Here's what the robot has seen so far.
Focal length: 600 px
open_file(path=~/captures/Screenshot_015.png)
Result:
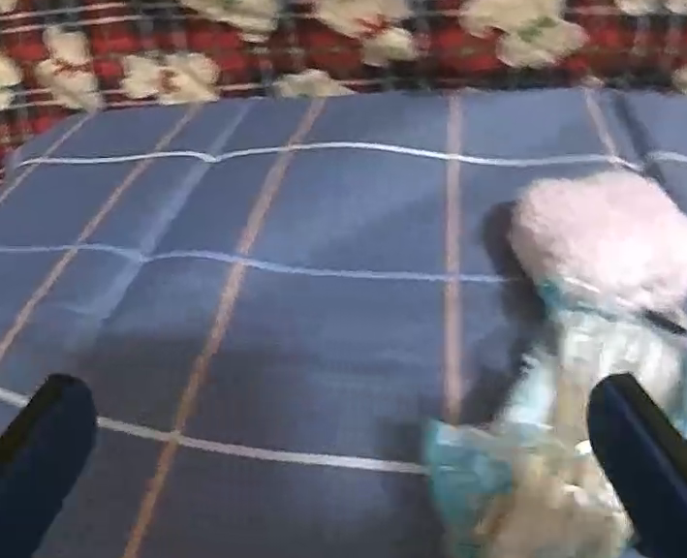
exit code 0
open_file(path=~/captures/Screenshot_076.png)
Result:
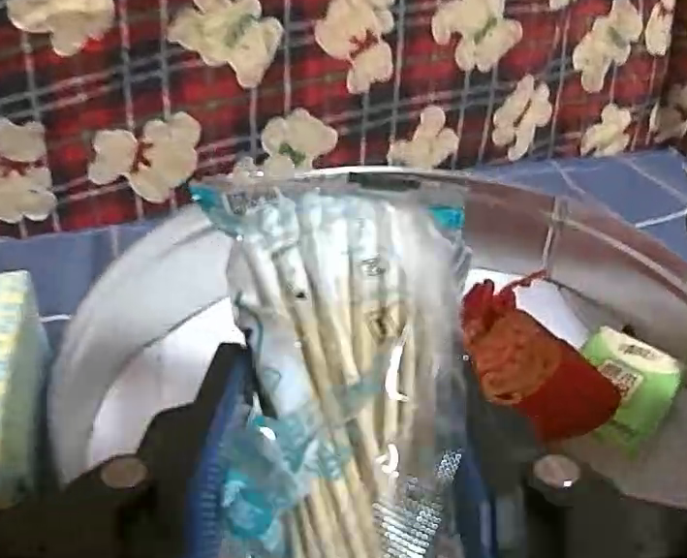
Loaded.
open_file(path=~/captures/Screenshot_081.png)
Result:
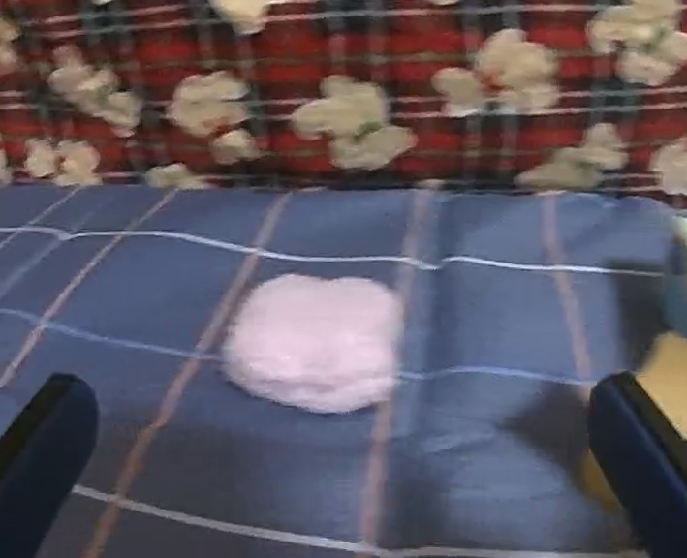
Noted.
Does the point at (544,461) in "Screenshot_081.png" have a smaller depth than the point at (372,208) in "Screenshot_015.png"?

yep

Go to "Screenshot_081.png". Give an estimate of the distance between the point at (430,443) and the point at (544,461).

about 4.5 cm

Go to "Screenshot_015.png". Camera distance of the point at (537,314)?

about 21.9 cm

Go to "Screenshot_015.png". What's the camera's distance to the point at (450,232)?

about 26.2 cm

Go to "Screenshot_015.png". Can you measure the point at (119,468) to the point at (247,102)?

about 27.7 cm

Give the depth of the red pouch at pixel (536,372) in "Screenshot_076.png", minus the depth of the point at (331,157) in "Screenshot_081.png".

-20.4 cm

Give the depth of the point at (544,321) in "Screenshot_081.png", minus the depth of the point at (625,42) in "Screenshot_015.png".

-4.5 cm

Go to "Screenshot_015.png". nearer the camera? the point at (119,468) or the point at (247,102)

the point at (119,468)

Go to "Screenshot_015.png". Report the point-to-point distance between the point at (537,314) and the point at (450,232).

about 6.2 cm

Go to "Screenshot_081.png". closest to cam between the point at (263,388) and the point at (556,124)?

the point at (263,388)

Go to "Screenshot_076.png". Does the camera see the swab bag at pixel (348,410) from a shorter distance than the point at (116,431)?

yep

